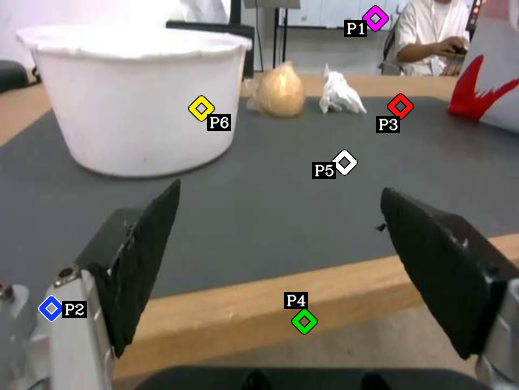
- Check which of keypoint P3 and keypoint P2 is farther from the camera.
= keypoint P3
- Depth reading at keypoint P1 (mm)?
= 2844
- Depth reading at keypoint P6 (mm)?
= 261
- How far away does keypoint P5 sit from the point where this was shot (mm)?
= 319
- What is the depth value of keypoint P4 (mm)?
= 171
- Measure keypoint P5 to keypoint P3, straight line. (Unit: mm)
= 302
